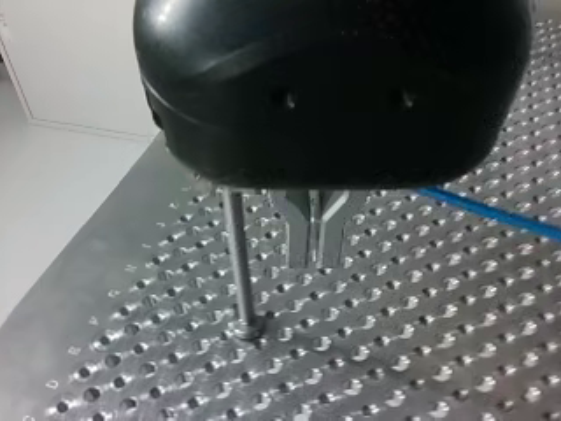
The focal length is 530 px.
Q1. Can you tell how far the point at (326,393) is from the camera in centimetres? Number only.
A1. 25.6

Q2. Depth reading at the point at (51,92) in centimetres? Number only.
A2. 161.5

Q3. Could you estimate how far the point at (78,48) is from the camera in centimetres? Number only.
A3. 147.9

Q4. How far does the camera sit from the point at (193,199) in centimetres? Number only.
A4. 37.1

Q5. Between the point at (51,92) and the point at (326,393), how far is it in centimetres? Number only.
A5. 159.9

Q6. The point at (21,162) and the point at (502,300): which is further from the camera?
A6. point at (21,162)

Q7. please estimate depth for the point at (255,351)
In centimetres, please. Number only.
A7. 27.5

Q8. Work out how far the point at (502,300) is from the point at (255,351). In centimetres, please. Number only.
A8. 13.9

